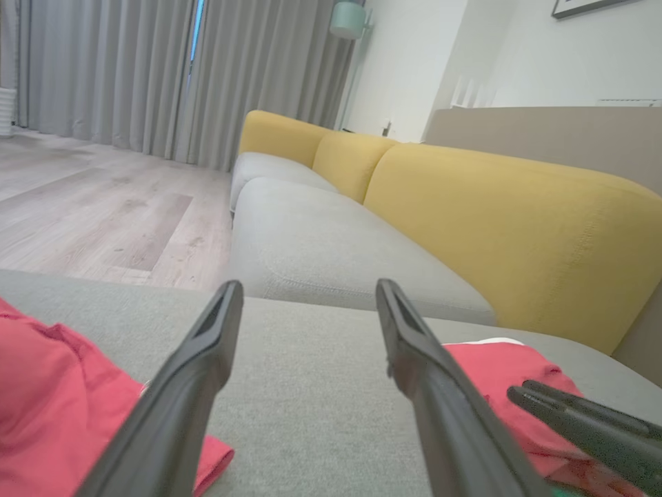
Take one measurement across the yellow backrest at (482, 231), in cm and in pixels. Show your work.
Physical span ≈ 109.7 cm
Edges: (364, 202), (660, 277)
Apparent span = √((660 − 364)² + (277 − 202)²) = 305 px
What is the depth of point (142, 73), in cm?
302.6
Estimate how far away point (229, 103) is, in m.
3.27
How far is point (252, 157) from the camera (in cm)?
227.9
